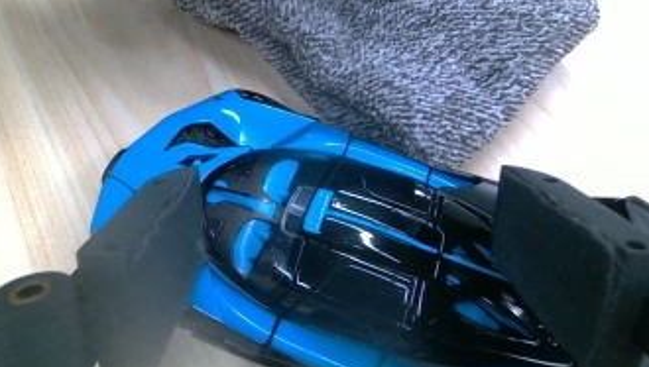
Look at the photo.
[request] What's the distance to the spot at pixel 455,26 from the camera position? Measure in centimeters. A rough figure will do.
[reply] About 15 cm from the camera.
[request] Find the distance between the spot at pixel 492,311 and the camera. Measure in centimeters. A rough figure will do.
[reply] About 9 cm from the camera.
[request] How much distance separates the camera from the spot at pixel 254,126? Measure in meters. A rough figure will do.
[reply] 0.12 m from the camera.
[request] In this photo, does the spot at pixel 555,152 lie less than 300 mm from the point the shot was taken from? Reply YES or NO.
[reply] YES.
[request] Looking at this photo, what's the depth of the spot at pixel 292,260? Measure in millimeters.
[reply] The spot at pixel 292,260 sits about 102 mm away.
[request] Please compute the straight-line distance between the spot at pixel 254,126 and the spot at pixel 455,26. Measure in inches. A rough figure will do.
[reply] approx 3 in
